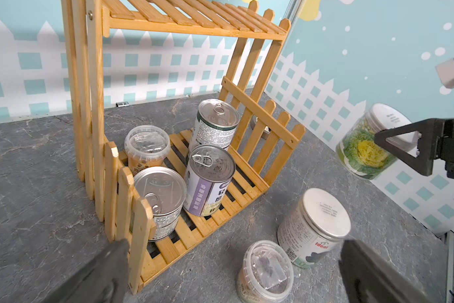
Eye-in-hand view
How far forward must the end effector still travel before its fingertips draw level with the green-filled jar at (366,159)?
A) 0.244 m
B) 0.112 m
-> A
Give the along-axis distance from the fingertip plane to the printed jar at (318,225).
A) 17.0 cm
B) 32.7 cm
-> A
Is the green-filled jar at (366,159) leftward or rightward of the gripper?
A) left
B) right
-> B
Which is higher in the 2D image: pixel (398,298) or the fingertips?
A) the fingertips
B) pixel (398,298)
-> A
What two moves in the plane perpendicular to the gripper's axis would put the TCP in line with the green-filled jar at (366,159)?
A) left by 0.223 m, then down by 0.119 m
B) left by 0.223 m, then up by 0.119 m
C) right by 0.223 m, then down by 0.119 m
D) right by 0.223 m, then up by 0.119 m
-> C
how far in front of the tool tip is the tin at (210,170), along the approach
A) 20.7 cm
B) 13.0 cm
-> A
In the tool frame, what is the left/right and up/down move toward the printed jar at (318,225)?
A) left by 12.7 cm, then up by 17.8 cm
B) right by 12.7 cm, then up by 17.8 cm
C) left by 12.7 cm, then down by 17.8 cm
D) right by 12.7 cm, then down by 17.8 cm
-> D
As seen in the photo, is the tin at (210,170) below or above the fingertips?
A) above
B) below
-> A
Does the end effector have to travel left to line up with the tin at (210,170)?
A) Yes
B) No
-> A
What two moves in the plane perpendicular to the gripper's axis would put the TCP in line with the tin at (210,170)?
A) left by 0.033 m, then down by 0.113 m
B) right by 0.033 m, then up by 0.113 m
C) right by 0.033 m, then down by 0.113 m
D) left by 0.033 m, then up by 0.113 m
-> A
